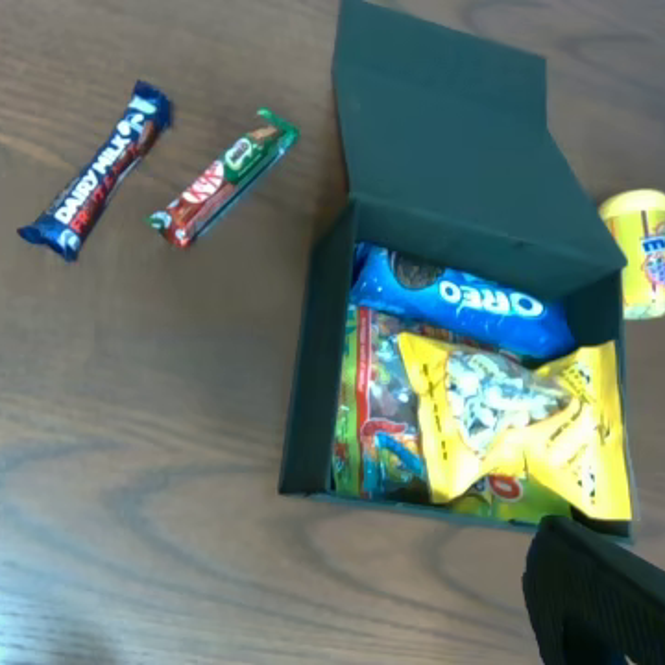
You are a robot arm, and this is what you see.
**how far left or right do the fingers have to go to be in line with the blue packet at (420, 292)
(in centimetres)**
11.6 cm to the right, more or less.

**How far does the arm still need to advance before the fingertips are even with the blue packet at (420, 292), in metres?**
About 0.303 m, forward only.

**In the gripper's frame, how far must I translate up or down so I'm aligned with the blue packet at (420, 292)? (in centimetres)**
Move the gripper 8.0 cm down.

